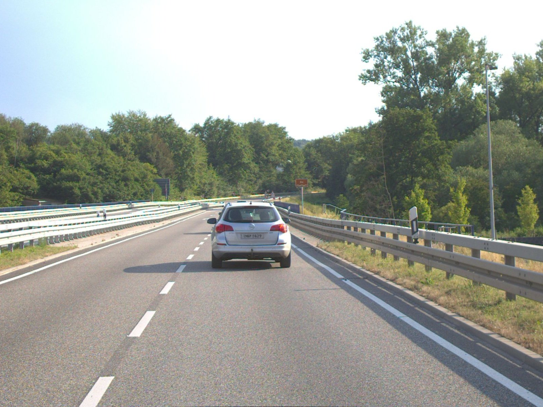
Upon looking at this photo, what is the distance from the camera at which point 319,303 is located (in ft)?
62.1

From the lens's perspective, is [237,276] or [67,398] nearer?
[67,398]

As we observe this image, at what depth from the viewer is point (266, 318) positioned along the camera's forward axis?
52.9 feet

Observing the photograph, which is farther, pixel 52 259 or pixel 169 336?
pixel 52 259

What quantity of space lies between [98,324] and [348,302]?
531cm

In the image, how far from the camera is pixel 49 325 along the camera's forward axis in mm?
15110

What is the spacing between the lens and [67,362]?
1140 centimetres

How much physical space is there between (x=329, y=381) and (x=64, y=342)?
162 inches

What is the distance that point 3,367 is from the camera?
36.1 feet

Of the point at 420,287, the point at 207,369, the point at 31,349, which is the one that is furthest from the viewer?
the point at 420,287

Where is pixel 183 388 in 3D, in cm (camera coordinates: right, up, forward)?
(-74, -154, 978)

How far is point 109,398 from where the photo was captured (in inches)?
360

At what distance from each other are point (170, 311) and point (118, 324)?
196 cm

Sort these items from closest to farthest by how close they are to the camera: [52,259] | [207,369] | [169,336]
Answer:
[207,369], [169,336], [52,259]

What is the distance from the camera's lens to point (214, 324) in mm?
15343

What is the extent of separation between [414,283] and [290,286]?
321cm

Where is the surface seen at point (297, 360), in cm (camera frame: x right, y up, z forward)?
(26, -157, 1171)

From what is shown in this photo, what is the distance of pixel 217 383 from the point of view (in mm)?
10126

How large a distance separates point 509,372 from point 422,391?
145 cm

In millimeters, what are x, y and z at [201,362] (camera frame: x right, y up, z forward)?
(-696, -1570, 11560)

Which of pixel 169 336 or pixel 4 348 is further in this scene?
pixel 169 336

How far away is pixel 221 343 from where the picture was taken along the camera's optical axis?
13.2 m

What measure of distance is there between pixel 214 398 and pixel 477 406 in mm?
2095
